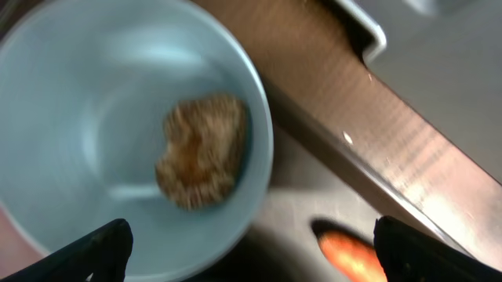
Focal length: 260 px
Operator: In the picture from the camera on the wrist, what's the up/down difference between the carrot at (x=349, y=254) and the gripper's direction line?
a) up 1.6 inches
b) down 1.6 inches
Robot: b
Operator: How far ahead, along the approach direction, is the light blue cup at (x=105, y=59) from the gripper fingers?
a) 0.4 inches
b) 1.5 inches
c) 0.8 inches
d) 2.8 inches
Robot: d
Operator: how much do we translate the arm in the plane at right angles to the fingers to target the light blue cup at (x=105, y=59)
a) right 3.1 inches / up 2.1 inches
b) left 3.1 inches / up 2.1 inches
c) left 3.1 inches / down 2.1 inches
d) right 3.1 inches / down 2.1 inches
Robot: b
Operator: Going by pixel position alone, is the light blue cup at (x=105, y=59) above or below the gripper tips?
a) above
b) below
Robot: a
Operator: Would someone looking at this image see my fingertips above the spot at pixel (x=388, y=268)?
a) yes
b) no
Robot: a
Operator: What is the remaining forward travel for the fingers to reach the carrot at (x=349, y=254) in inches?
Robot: 0.9 inches.
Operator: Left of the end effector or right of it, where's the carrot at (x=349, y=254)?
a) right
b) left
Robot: a
